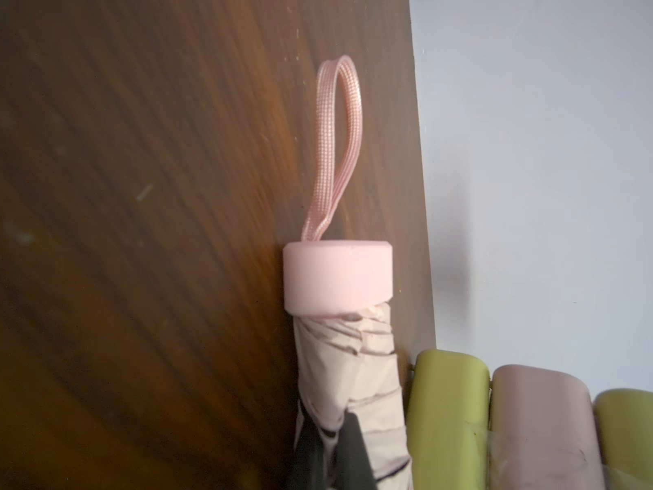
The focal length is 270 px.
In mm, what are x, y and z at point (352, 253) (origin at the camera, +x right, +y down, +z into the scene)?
(7, 3, 82)

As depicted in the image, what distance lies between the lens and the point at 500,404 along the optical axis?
0.226 metres

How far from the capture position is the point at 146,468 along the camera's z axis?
5.0 cm

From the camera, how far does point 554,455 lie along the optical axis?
190 millimetres

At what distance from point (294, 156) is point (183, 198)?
5.0cm

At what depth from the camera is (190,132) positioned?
6.3cm

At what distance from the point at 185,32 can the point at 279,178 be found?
41 mm

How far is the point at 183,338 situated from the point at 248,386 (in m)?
0.027

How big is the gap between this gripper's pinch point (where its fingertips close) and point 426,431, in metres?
0.172

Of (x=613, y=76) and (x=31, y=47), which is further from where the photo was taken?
(x=613, y=76)

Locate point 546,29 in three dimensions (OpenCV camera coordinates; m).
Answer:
(0.207, -0.190, 0.285)

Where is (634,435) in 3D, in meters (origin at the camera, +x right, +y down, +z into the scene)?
(0.221, 0.127, 0.195)

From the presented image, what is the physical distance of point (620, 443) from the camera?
19.5cm

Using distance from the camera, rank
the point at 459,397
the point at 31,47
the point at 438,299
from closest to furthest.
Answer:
1. the point at 31,47
2. the point at 459,397
3. the point at 438,299

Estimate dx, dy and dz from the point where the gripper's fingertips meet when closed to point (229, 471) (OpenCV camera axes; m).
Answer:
(-0.022, -0.002, -0.024)

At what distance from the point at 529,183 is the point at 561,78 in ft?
0.352

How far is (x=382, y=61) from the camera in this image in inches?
8.12

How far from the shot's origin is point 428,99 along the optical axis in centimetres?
35.1

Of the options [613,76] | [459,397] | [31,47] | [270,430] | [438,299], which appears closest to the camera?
[31,47]

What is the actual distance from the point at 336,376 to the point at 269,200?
0.177ft

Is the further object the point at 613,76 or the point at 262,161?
the point at 613,76

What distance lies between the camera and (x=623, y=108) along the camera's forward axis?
295 millimetres

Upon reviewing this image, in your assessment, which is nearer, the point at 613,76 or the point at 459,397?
the point at 459,397

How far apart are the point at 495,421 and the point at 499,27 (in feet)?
1.133

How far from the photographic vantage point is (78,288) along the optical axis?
42mm

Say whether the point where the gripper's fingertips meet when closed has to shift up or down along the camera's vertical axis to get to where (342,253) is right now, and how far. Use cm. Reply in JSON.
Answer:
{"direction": "up", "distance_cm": 5.5}

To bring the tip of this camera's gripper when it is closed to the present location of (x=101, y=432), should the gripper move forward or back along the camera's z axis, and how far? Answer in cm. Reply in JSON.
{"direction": "back", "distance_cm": 4.8}
